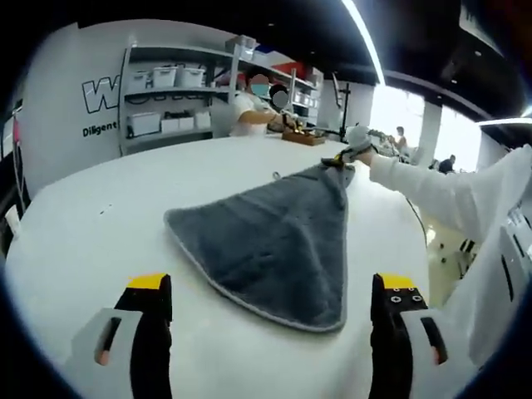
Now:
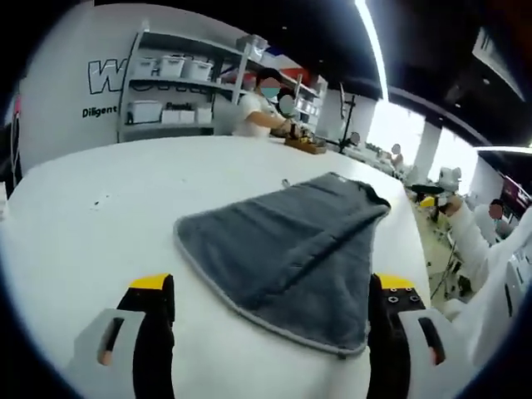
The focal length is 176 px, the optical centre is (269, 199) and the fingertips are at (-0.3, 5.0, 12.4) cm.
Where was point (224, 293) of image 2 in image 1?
[212, 279]
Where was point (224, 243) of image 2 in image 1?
[208, 234]
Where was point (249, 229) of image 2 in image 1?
[233, 220]
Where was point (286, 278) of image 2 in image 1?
[267, 261]
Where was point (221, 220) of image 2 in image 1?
[206, 216]
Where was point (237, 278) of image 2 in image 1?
[223, 265]
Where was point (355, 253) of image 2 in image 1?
[329, 234]
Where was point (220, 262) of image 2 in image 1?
[205, 251]
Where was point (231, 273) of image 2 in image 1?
[218, 260]
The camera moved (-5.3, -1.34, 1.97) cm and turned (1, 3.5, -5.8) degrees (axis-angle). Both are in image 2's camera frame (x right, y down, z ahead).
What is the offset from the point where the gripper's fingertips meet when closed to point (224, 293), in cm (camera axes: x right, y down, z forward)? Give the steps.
Match in image 1: (212, 279)
Lens distortion: too large to triangulate
Estimated depth ≈ 16.9 cm
Right of the camera ≈ -4.9 cm
Down from the camera ≈ 10.2 cm
Offset = (right, down, depth) - fingertips = (-4.9, 10.2, 16.9) - (-0.3, 5.0, 12.4) = (-4.6, 5.2, 4.5) cm
Would the fingertips close on that exact spot? no
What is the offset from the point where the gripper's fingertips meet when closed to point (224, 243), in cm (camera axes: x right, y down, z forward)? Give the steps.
Match in image 1: (208, 234)
Lens distortion: small
With the camera's turn undone = (208, 234) rotated by (-1, -3.5, 5.8) degrees = (192, 231)
Disparity in x = 192 - 224 = -32 px
Pixels from centre = 192 - 269 = -77 px
Depth = (focal length * move right - pixels from centre * move ahead) / disparity = (176 * (-5.3) - (-77) * 1.97) / (-32) = (-932.8 - (-151.69)) / (-32) = -781.11 / (-32) = 24.4 cm
Right of the camera ≈ -6.6 cm
Down from the camera ≈ 6.3 cm
Offset = (right, down, depth) - fingertips = (-6.6, 6.3, 24.4) - (-0.3, 5.0, 12.4) = (-6.3, 1.3, 12.0) cm
Would the fingertips close on that exact spot? no
